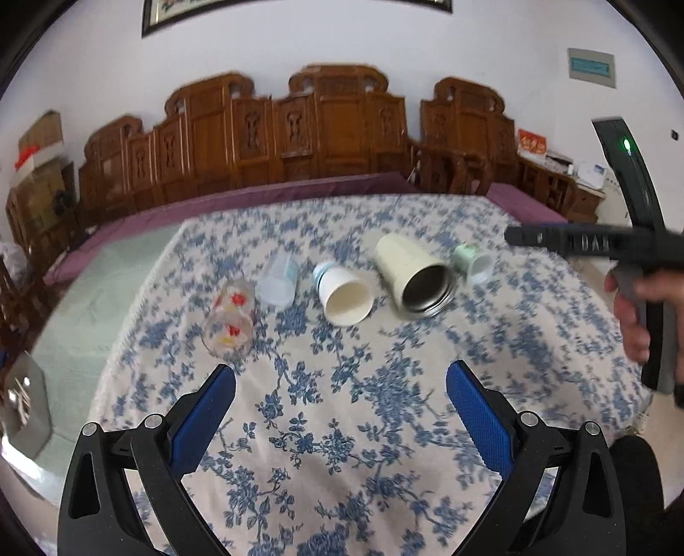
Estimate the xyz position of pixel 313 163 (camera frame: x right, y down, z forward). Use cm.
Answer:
(-14.5, -65.6, 124.4)

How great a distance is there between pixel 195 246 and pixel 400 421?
1.867 feet

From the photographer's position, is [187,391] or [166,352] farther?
[166,352]

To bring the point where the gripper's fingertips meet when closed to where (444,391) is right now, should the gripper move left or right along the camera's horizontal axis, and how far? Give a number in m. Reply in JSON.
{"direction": "right", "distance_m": 0.122}

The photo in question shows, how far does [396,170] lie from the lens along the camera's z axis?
1308mm

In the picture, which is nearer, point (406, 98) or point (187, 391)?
point (187, 391)

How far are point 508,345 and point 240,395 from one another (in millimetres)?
367

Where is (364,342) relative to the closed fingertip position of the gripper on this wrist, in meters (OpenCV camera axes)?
(0.030, 0.034, 0.211)

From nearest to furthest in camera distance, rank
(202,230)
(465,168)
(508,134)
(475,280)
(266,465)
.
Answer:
1. (266,465)
2. (475,280)
3. (202,230)
4. (465,168)
5. (508,134)

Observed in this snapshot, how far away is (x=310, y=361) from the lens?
0.32 meters

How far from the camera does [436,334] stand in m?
0.35

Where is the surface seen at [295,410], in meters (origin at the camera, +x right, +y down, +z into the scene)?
(-0.052, 0.133, 0.268)

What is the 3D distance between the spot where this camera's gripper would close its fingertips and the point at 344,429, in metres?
0.16

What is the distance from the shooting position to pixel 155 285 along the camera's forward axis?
1.450 ft

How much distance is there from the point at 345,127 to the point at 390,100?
0.30m

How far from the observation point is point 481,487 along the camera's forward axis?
0.596 ft

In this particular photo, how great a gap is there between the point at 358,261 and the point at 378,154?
3.415 feet

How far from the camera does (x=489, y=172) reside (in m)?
0.81

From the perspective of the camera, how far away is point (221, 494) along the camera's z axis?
183mm

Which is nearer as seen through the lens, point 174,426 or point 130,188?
point 174,426

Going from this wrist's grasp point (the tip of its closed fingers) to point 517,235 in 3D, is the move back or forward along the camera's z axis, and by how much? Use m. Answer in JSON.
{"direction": "forward", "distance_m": 0.047}

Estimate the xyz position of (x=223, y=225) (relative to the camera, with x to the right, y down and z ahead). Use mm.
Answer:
(-310, -171, 628)

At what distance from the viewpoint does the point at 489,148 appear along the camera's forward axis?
127.4 centimetres

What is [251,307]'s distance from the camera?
34.8cm

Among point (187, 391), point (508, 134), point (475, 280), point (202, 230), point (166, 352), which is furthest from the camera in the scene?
point (508, 134)

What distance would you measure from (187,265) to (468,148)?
1566 millimetres

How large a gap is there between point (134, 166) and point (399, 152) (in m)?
1.55
